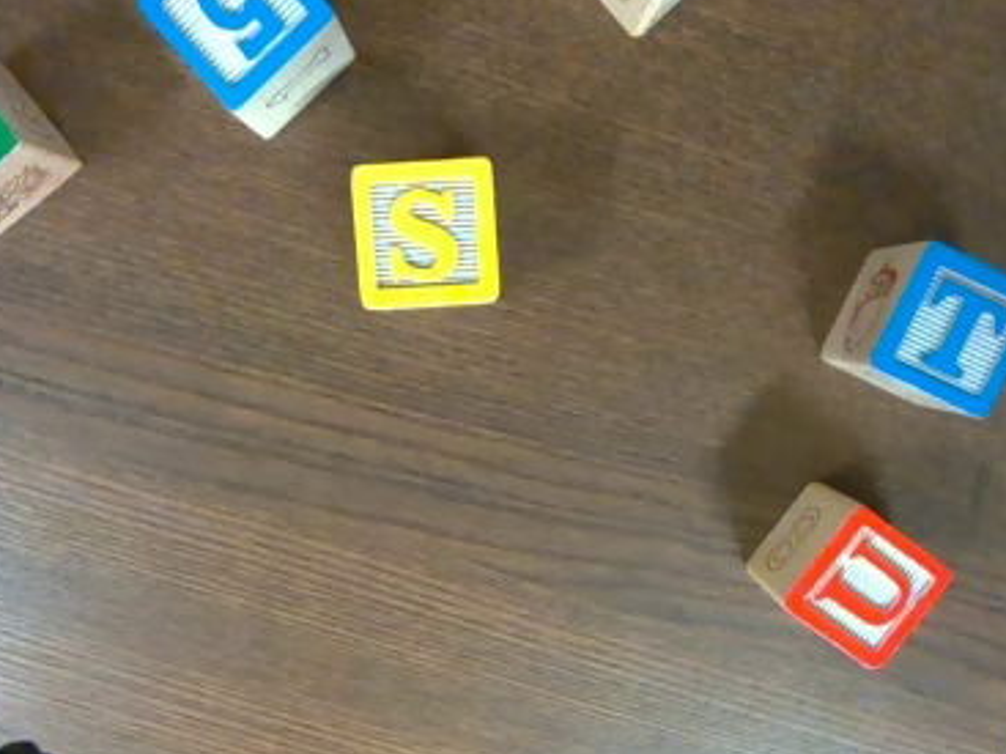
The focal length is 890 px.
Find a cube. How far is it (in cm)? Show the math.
Position in the image: (936, 322)
Edge pixels: (900, 395), (969, 255)
Apparent span = √((969 − 900)² + (395 − 255)²) = 156 px
Physical span ≈ 3.3 cm
Distance from the camera = focal length × physical span ÷ apparent span = 890 × 3.3 ÷ 156 = 18.8 cm
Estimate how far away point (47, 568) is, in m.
0.234
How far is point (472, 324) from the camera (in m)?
0.224
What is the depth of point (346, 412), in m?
0.228
